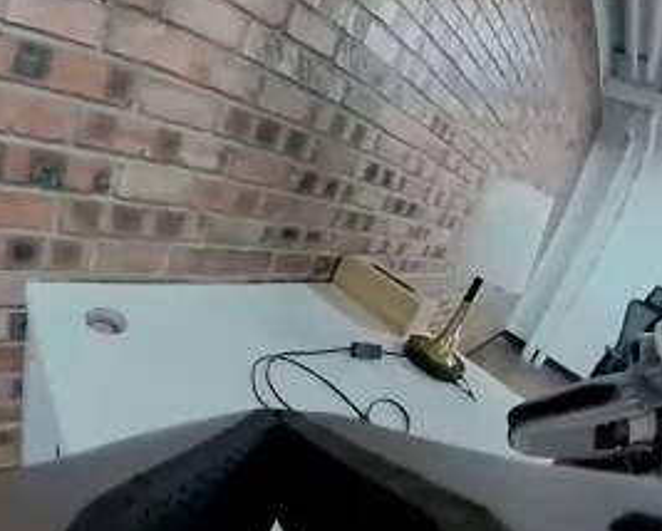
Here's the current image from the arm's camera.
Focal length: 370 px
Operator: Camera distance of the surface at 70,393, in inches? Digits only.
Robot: 12.2
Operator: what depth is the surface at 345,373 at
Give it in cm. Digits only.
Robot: 58.7
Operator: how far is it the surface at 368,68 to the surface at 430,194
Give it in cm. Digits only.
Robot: 52.8
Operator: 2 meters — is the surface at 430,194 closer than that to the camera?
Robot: yes
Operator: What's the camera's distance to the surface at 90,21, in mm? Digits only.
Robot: 315
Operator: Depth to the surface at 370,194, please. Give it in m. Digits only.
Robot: 0.889
